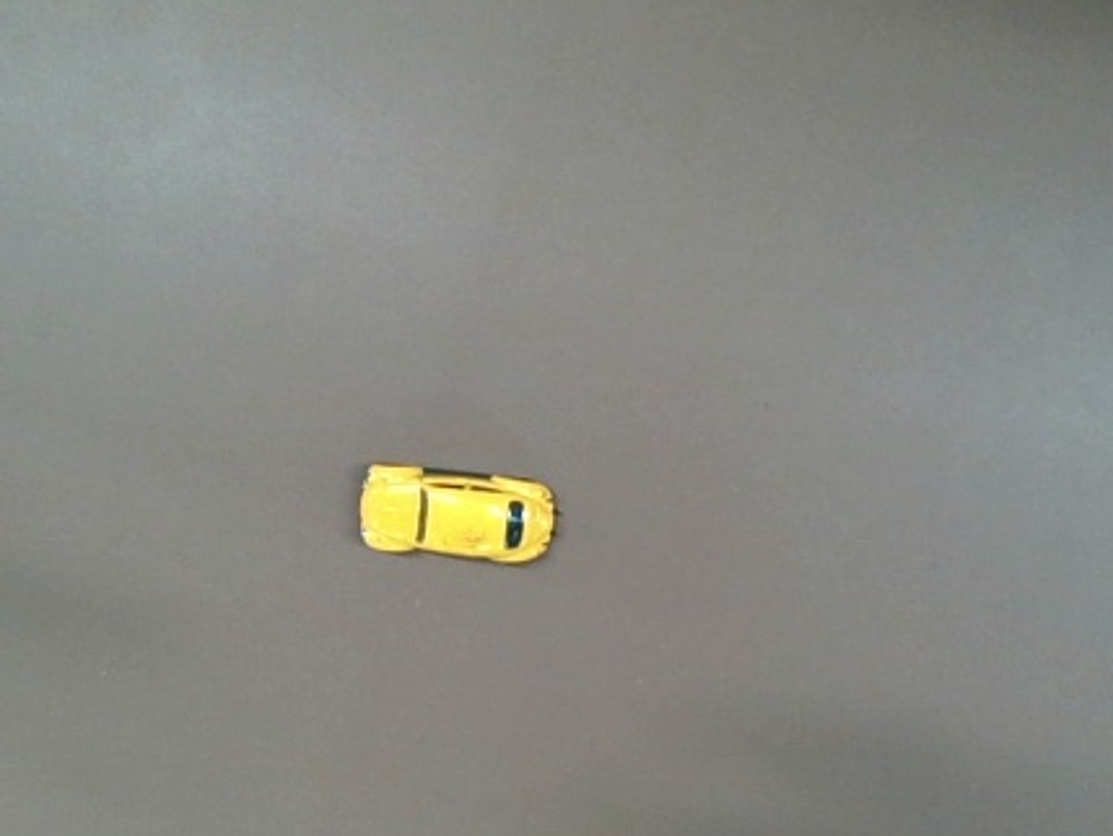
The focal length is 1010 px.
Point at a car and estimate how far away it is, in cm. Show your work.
Position in the image: (460, 515)
Endpoints: (358, 505), (557, 524)
Size in the image = sqrt((557 - 358)^2 + (524 - 505)^2) = 200 px
Real size ≈ 10.8 cm
Distance = focal length * real size / size in the image = 1010 * 10.8 / 200 = 54.5 cm
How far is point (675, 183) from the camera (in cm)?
53.5
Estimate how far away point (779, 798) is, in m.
0.58
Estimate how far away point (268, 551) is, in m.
0.58
